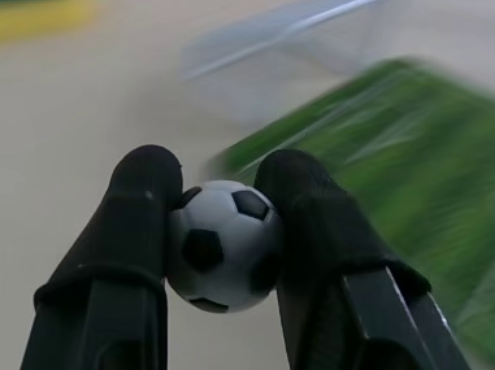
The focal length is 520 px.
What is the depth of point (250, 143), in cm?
26.3
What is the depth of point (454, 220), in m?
0.228
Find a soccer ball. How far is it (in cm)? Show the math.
Location: (222, 265)
Endpoints: (224, 181), (224, 312)
Apparent span = 312 − 181 = 131 px
Actual span ≈ 2.1 cm
Distance from the camera = focal length × actual span / apparent span = 520 × 2.1 / 131 = 8.3 cm
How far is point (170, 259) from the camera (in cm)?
8.0
